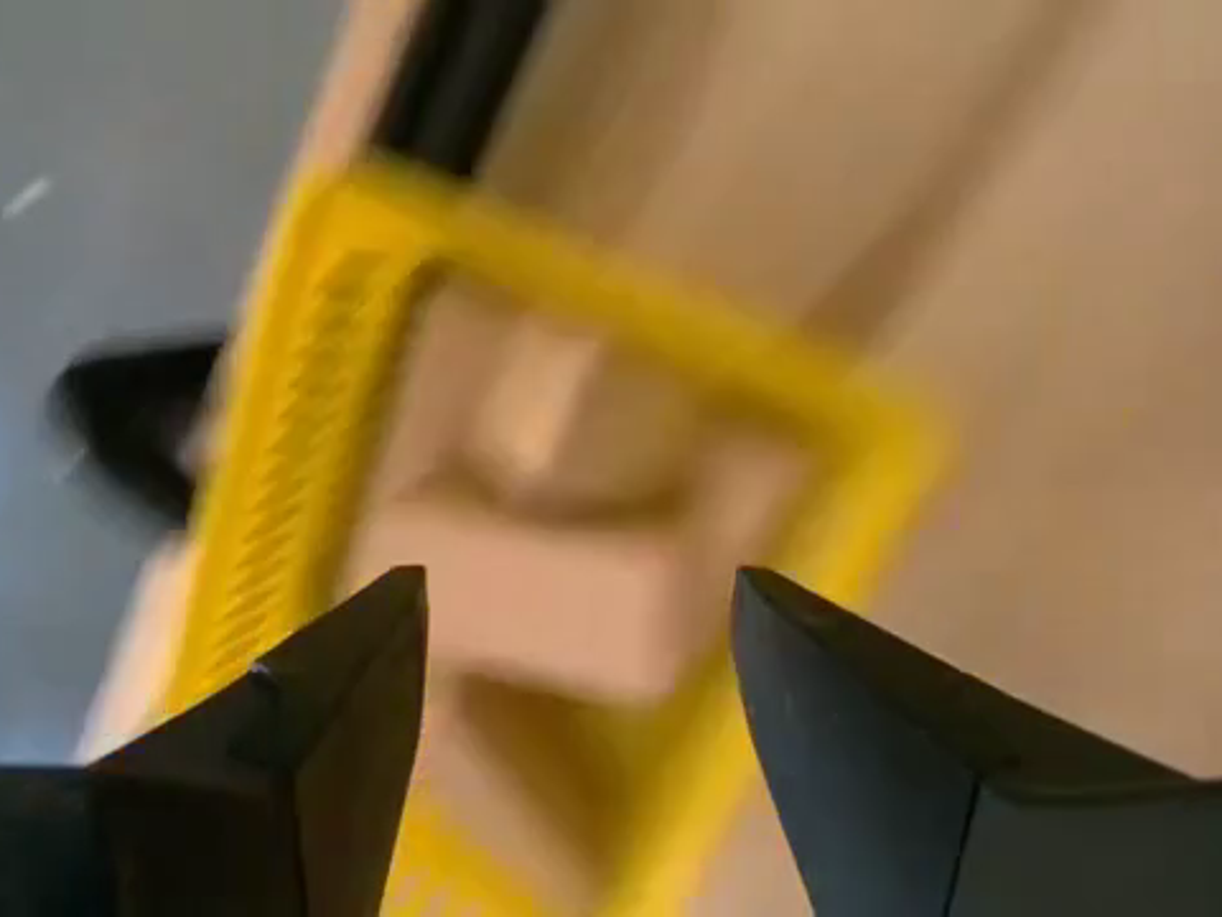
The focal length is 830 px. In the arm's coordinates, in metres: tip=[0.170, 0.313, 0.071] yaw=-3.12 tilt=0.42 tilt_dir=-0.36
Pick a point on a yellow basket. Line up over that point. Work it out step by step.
Yellow basket: at (385, 225)
Where the gripper would land: (689, 503)
Offset right in the picture ≈ -0.055 m
Offset up in the picture ≈ 0.054 m
Picture right, in the arm's axes = (cos(yaw), sin(yaw)) = (cos(-3.12), sin(-3.12)) = (-1.000, -0.022)
Picture up, in the arm's axes = (-sin(yaw), cos(yaw)) = (0.022, -1.000)
Move = offset right · picture right + offset up · picture up = -0.055 · (-1.000, -0.022) + 0.054 · (0.022, -1.000) = (0.056, -0.053) m
Target = tip + move = (0.170, 0.313) + (0.056, -0.053) = (0.226, 0.260) m
Length of the move = √(0.056² + (-0.053)²) = 0.077 m
Already lined up (within 0.02 m)? 0.077 ≥ 0.02, so no
